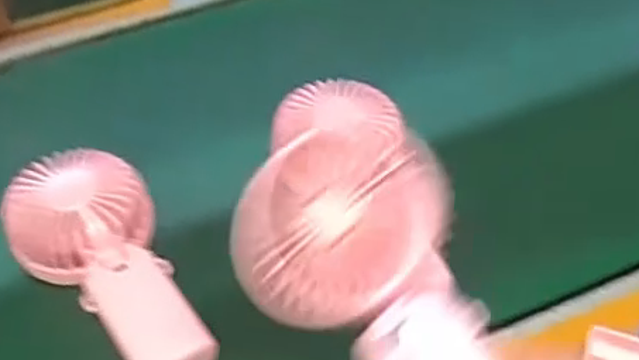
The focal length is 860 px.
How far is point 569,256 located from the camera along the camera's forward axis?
66.0 cm

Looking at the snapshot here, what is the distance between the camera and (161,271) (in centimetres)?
50.9

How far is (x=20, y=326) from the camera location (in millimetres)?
528

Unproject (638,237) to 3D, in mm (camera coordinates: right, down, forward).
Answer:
(241, 44, 641)

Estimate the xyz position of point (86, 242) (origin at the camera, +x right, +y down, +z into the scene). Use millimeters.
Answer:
(-140, 38, 518)

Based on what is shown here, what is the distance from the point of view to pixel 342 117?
1.913 ft

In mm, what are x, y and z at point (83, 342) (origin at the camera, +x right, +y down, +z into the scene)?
(-148, 103, 541)

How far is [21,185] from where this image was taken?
537 mm

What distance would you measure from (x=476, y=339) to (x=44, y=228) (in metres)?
0.29

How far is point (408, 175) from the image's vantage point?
379 mm

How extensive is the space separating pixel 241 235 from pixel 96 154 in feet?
0.67

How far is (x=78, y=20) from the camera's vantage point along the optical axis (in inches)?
29.11

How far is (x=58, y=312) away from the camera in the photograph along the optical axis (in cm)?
53.2

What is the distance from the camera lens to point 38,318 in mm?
529
